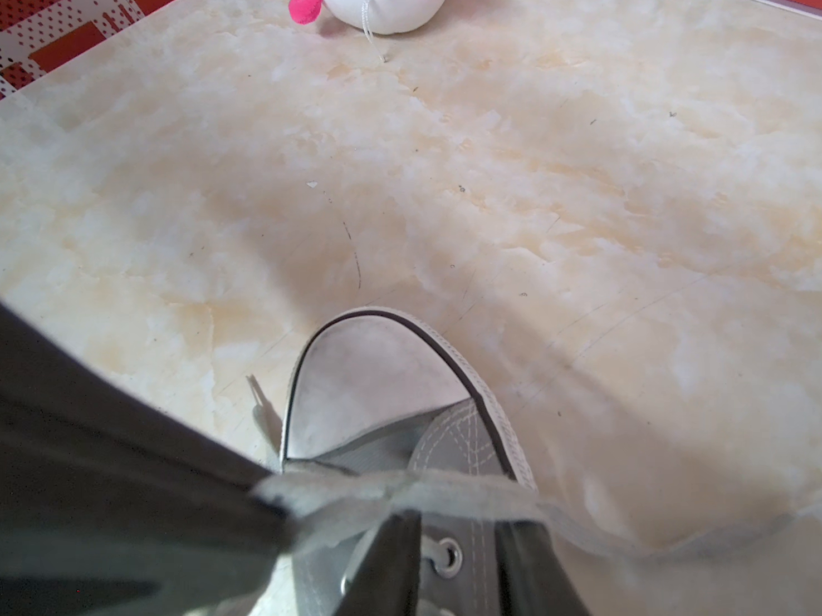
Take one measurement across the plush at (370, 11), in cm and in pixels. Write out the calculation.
Actual size ≈ 11.6 cm
Edge pixels: (289, 11), (436, 11)
Apparent size = 436 - 289 = 147 px
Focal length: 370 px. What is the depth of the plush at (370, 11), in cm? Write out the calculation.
Distance from the camera = focal length * actual size / apparent size = 370 * 11.6 / 147 = 29.2 cm
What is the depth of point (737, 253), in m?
0.19
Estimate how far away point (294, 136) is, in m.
0.27
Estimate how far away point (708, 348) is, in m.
0.17
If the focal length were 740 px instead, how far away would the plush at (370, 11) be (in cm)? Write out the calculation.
Distance from the camera = focal length * actual size / apparent size = 740 * 11.6 / 147 = 58.4 cm
